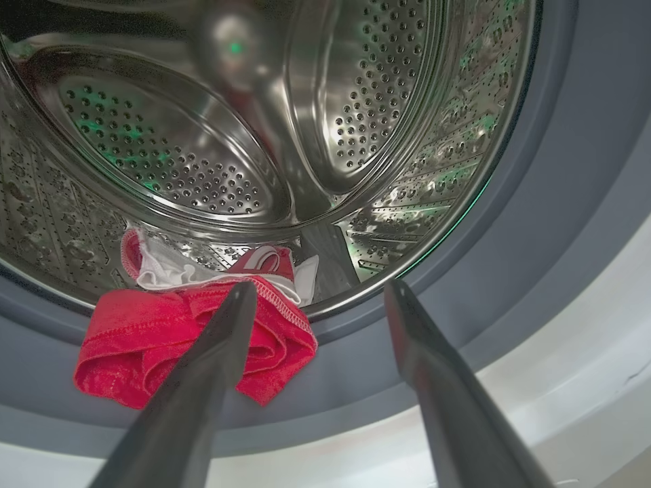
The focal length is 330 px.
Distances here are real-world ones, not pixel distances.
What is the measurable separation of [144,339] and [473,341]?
16.8 centimetres

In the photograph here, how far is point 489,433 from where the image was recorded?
0.055 meters

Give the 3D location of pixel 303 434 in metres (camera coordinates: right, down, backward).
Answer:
(-0.013, 0.111, -0.185)

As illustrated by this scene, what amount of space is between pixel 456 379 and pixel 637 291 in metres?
0.148

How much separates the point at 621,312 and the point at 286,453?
0.198m

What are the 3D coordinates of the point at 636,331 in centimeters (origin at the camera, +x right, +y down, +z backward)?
(15.7, 4.4, -16.1)

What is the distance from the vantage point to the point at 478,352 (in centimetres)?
16.0

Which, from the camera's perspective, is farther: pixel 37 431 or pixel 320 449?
pixel 320 449

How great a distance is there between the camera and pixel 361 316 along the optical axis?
207mm

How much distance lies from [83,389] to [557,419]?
0.262 metres

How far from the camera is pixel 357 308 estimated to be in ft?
0.689

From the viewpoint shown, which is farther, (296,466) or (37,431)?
(296,466)

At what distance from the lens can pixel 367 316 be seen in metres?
0.206

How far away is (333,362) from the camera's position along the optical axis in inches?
7.67

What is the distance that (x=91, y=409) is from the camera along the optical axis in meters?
0.169

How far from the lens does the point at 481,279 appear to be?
161mm

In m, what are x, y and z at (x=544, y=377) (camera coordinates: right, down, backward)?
(0.121, 0.074, -0.177)

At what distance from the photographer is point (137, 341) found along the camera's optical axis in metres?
0.168

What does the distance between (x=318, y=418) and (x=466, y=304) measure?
0.101 meters

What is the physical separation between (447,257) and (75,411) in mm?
214

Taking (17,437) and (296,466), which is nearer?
(17,437)
